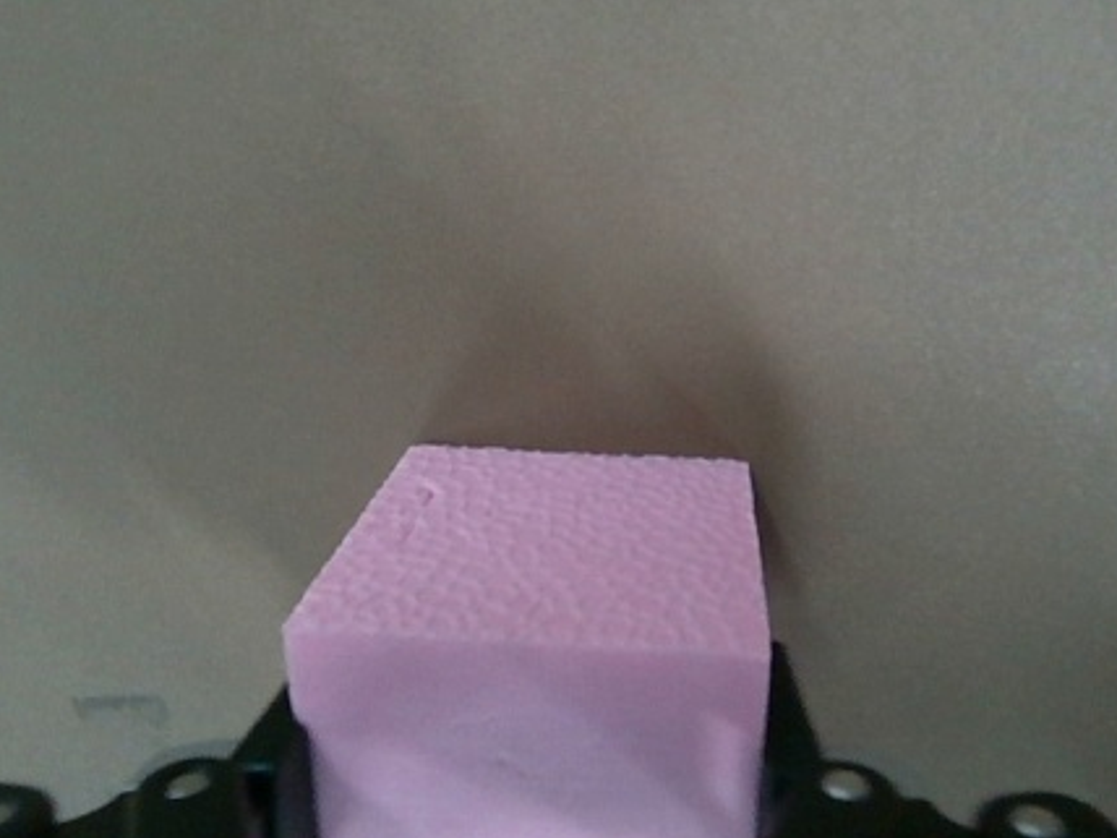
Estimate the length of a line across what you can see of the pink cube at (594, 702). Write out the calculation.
Physical size ≈ 5.7 cm
Edge pixels: (293, 702), (763, 702)
Size in pixels = 763 − 293 = 470 px
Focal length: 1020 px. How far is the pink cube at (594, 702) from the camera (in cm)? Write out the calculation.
Distance from the camera = focal length × physical size ÷ size in pixels = 1020 × 5.7 ÷ 470 = 12.4 cm
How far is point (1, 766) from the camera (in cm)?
20.9
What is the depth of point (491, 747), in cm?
12.2
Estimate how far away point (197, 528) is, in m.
0.188
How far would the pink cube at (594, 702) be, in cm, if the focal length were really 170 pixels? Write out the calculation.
Distance from the camera = focal length × physical size ÷ size in pixels = 170 × 5.7 ÷ 470 = 2.1 cm
